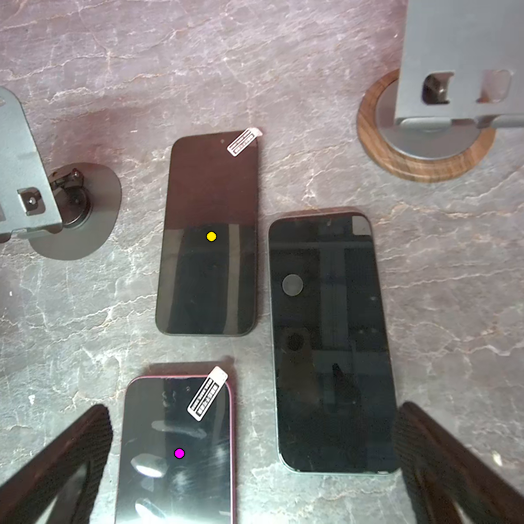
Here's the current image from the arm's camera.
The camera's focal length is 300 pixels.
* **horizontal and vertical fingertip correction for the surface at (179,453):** 4 cm to the left; 9 cm down
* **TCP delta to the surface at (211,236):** 2 cm to the left; 0 cm up; 14 cm forward
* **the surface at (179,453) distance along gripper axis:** 5 cm
